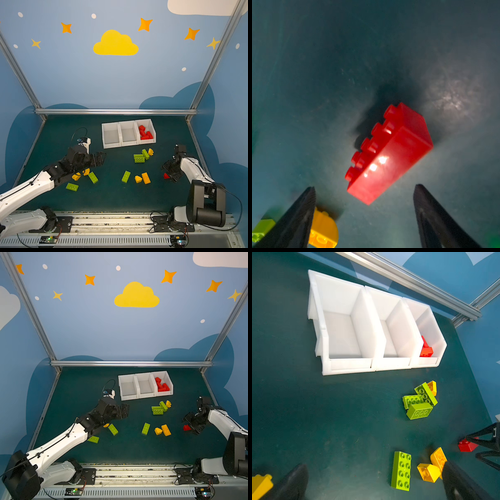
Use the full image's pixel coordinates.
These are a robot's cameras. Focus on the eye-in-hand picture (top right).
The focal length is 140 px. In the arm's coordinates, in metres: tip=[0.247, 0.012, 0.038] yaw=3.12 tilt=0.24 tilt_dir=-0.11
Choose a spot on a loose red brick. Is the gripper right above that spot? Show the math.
Loose red brick: pixel (389, 154)
Spot straight below the gripper: (365, 197)
Gap right in the picture ≈ 0.013 m
Gap up in the picture ≈ 0.036 m
Picture right, in the arm's axes = (cos(yaw), sin(yaw)) = (cos(3.12), sin(3.12)) = (-1.000, 0.022)
Picture up, in the arm's axes = (-sin(yaw), cos(yaw)) = (-0.022, -1.000)
Move = gap right × picture right + gap up × picture up = 0.013 × (-1.000, 0.022) + 0.036 × (-0.022, -1.000) = (-0.014, -0.036) m
Goal = tip + move = (0.247, 0.012) + (-0.014, -0.036) = (0.233, -0.024) m
Distance to move = √((-0.014)² + (-0.036)²) = 0.039 m
Lined up (within 0.02 m)? 0.039 ≥ 0.02, so no
